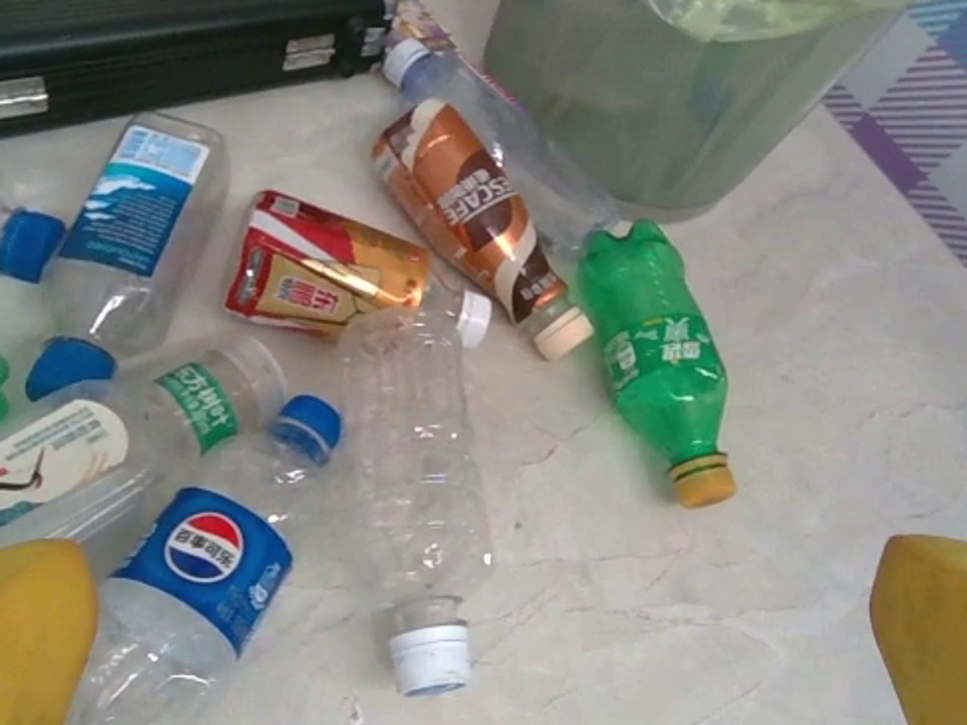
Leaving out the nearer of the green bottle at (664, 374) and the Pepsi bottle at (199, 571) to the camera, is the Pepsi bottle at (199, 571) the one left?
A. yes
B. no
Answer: B
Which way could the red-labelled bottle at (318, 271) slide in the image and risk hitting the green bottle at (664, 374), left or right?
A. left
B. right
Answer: B
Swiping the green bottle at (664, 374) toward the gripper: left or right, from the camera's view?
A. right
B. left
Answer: B
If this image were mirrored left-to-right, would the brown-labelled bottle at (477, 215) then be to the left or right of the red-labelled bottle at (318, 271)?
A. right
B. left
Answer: B
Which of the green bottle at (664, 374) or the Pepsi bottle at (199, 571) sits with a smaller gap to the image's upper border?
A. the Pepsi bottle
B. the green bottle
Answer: B
